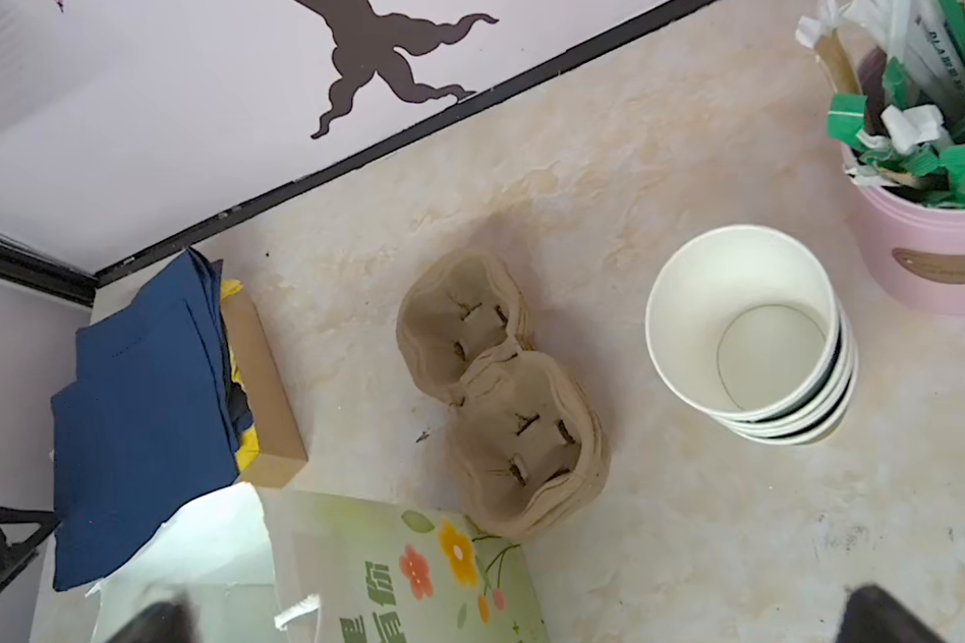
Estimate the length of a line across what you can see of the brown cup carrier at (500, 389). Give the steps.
True size ≈ 21.7 cm
Opposite edges: (445, 255), (555, 522)
Size in the image = sqrt((555 - 445)^2 + (522 - 255)^2) = 289 px
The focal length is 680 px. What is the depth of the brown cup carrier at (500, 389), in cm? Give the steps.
Distance from the camera = focal length * true size / size in the image = 680 * 21.7 / 289 = 51.1 cm
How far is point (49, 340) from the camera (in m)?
0.923
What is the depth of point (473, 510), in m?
0.459
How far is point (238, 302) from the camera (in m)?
0.712
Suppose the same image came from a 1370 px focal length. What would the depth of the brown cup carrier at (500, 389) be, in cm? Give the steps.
Distance from the camera = focal length * true size / size in the image = 1370 * 21.7 / 289 = 102.9 cm
